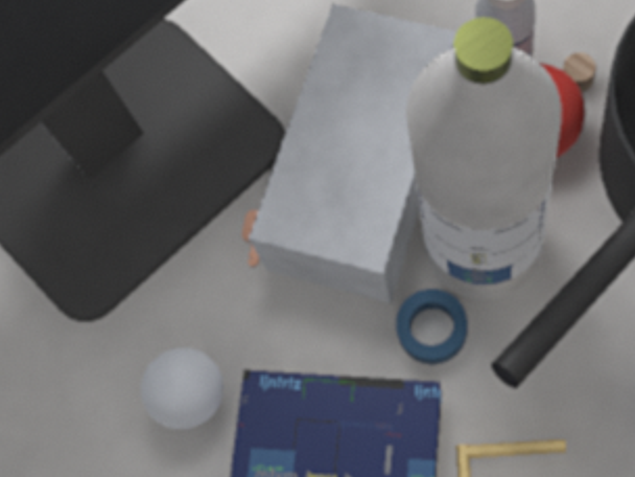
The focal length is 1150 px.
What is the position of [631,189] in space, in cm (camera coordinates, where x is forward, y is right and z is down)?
(78.6, 21.9, -3.4)

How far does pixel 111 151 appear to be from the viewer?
908 millimetres

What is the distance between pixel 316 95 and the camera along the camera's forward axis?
842 millimetres

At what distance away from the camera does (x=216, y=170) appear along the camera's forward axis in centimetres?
90.3

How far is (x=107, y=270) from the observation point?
88.8cm

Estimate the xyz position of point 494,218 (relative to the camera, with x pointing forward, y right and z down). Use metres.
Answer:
(0.686, 0.106, -0.012)

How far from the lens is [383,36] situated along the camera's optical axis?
2.792 feet

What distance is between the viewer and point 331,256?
80.0 centimetres

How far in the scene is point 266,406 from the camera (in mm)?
820

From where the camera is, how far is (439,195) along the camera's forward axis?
67.7 centimetres

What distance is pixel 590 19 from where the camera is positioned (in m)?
0.914
